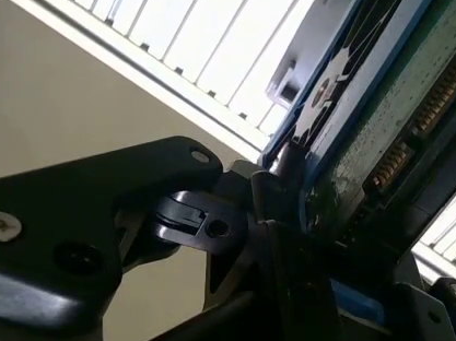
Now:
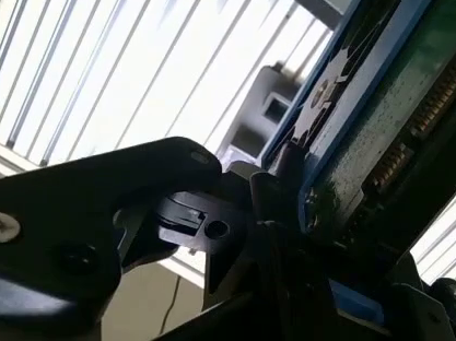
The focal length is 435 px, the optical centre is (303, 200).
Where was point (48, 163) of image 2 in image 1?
[115, 19]
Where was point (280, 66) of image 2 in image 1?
out of view
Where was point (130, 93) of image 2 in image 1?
out of view
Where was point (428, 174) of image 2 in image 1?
moved
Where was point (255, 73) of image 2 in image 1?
out of view
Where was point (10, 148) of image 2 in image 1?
[71, 0]
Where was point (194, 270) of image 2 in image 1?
hidden
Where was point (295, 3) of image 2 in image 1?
out of view
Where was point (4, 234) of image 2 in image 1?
on the gripper
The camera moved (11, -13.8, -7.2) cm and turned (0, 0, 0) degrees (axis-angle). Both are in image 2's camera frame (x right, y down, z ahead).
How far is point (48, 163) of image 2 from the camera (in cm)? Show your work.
Match in image 1: (115, 19)
Lens distortion: small
With the camera's turn undone = (115, 19) rotated by (0, 0, 0) degrees = (115, 19)
Shift in y = 19 - 163 = -144 px
Pixels from centre = 19 - 200 = -181 px
Depth = (focal length * move down - pixels from centre * move ahead) / shift = (435 * (-13.8) - (-181) * (-7.2)) / (-144) = (-6003 - 1303.2) / (-144) = -7306.2 / (-144) = 50.7 cm
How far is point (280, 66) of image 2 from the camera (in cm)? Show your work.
Match in image 1: out of view, so can't triangulate
Depth ~ 44.1 cm
